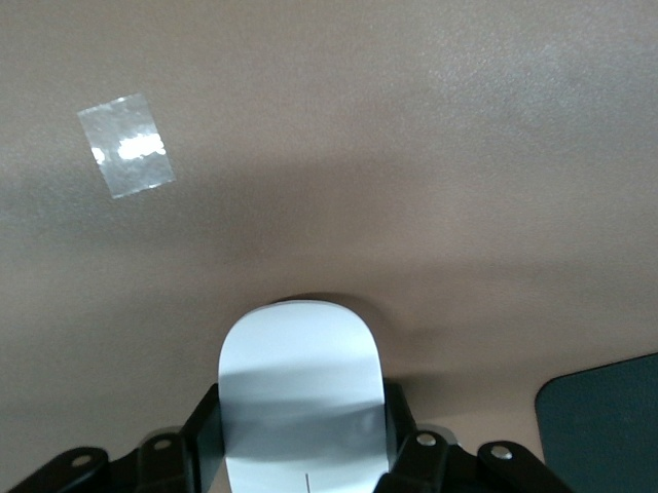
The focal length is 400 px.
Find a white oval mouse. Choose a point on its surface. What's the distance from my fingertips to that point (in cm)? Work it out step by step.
Where the fingertips would meet: at (307, 401), depth ≈ 16.4 cm
White oval mouse: at (300, 380), depth ≈ 14.1 cm
Ahead = object depth - fingertip depth = 14.1 - 16.4 = -2.3 cm
Right of the fingertips ≈ -0.1 cm
Down from the fingertips ≈ -1.6 cm
Distance = √(ahead² + right² + down²) = √((-2.3)² + (-0.1)² + (-1.6)²) = 2.8 cm
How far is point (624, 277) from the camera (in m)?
0.15
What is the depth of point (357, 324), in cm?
14.1
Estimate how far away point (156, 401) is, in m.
0.16
